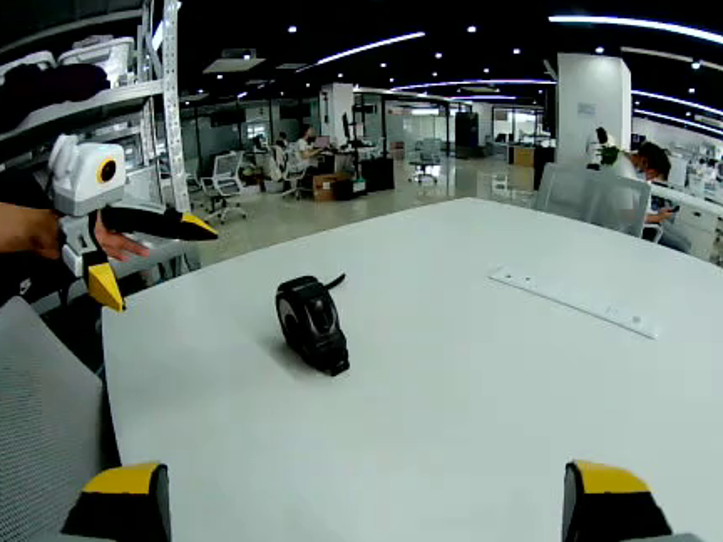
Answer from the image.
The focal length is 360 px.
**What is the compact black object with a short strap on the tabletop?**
It is a tape measure.

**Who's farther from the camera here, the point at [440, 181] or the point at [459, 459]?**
the point at [440, 181]

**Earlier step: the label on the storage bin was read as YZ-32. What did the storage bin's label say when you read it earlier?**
The storage bin's label read YZ-32.

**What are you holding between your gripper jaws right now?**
I'm not holding anything; my jaws are open and empty.

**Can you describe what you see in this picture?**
I see a white table in an open office, with a few things on it, another gripper held by someone at the left, and people and chairs in the background.

